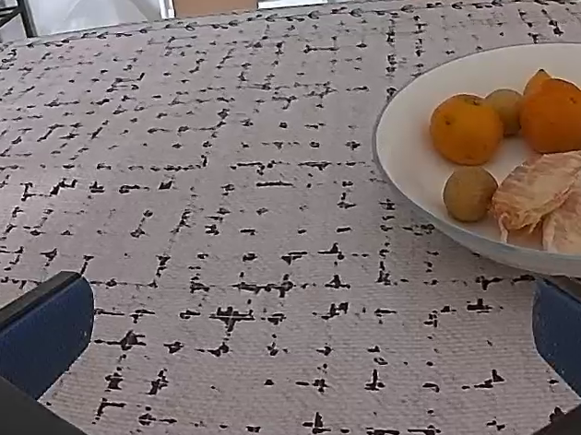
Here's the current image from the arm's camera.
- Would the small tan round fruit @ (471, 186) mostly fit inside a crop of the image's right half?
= yes
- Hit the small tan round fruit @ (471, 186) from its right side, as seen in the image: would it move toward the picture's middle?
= yes
